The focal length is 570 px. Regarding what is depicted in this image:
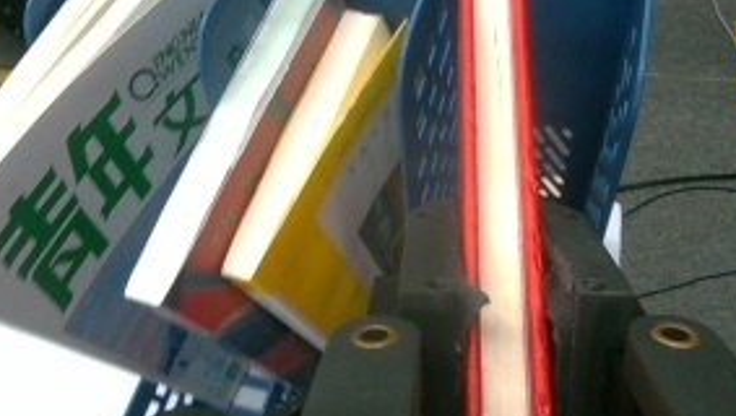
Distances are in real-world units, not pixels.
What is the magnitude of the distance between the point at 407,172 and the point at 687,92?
4.096 ft

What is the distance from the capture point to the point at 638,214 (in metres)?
1.11

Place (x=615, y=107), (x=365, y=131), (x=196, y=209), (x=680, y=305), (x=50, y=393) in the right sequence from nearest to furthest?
1. (x=196, y=209)
2. (x=615, y=107)
3. (x=365, y=131)
4. (x=50, y=393)
5. (x=680, y=305)

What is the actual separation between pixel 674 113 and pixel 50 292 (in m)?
1.28

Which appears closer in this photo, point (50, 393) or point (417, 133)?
point (417, 133)

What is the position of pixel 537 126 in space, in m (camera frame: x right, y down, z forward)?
(0.103, -0.050, 0.335)

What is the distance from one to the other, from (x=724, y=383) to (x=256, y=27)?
0.24m

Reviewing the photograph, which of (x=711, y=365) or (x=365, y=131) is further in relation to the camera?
(x=365, y=131)

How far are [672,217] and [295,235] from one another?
107.5 cm

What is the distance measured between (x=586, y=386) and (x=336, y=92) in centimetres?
20.8

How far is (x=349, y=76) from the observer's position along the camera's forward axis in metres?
0.27

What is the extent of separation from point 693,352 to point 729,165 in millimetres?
1295

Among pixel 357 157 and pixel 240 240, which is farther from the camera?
pixel 357 157

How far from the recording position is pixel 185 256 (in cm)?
21.5

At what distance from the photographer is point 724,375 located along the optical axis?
5.8 cm

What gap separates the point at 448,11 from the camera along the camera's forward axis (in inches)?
9.76

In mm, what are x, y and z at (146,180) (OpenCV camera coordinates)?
(-108, -14, 296)

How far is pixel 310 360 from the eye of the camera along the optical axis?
34.7cm

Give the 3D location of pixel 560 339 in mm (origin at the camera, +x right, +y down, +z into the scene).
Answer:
(28, 19, 78)

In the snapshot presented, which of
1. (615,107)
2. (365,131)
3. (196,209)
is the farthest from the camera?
(365,131)

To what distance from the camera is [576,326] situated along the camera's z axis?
0.07 metres

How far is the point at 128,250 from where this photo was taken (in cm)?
29.9

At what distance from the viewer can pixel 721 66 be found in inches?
48.74
